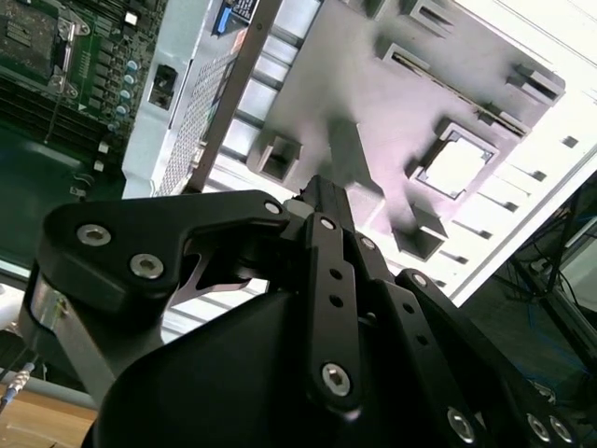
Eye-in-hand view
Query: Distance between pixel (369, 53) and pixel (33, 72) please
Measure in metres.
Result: approx. 0.286 metres
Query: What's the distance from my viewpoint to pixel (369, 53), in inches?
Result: approx. 12.1 inches
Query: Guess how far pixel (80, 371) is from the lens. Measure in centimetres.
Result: approx. 7.2 centimetres
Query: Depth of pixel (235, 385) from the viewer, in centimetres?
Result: approx. 6.3 centimetres
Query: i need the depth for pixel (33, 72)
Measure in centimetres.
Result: approx. 31.1 centimetres
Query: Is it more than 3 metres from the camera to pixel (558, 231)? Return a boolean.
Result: false
